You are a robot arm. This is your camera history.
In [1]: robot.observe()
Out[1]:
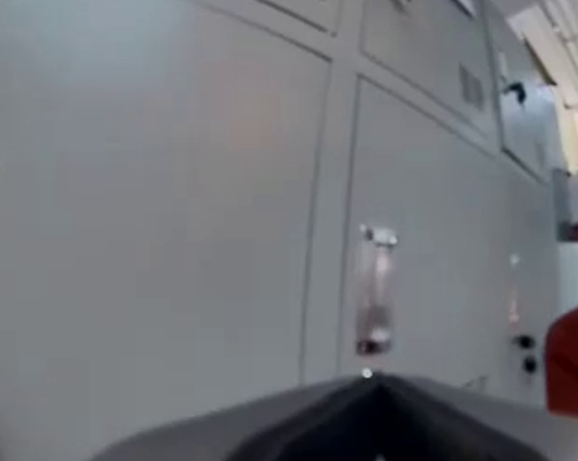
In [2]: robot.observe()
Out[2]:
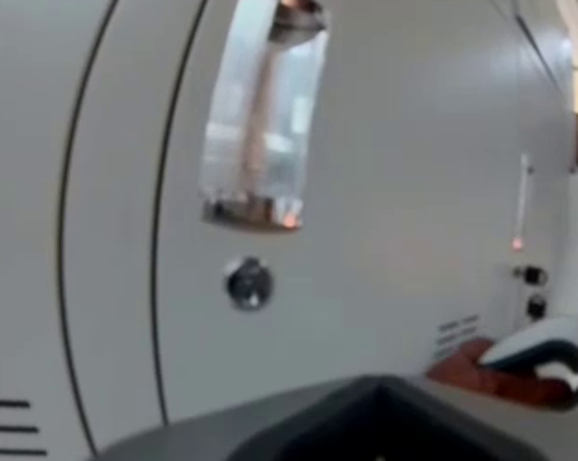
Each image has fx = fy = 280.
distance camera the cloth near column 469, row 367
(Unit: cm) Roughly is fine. Around 15 centimetres.
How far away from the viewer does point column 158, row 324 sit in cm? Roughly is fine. Around 10 centimetres.
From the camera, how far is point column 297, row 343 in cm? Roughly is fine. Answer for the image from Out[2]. Around 13 centimetres.
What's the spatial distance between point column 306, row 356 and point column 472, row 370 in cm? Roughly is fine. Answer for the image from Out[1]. Around 24 centimetres.
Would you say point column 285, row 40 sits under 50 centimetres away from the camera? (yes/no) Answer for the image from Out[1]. Yes.
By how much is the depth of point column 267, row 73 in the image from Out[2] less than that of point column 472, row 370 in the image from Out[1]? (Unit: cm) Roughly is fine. 16 centimetres.
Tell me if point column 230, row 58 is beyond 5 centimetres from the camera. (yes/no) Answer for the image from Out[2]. Yes.
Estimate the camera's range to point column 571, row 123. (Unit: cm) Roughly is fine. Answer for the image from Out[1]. Around 370 centimetres.
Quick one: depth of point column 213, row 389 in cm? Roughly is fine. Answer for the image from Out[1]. Around 17 centimetres.
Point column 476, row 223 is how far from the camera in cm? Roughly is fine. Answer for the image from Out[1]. Around 30 centimetres.
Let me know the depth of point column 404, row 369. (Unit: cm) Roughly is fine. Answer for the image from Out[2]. Around 16 centimetres.
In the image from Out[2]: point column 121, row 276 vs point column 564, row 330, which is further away Point column 564, row 330.
